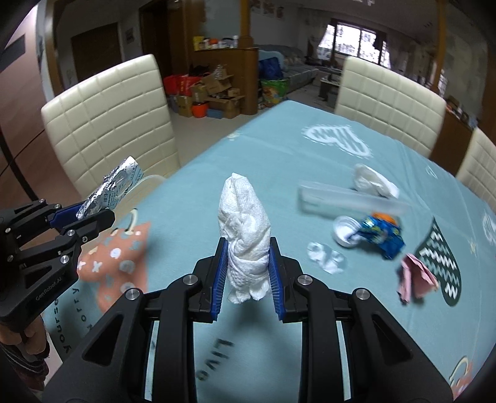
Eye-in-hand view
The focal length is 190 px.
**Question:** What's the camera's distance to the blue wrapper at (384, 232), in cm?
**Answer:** 17.7 centimeters

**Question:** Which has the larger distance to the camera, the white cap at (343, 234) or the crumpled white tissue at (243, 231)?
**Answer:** The white cap

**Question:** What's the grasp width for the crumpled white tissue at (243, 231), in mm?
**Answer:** 28 millimeters

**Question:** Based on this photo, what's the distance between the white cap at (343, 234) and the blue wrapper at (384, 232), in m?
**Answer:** 0.054 meters

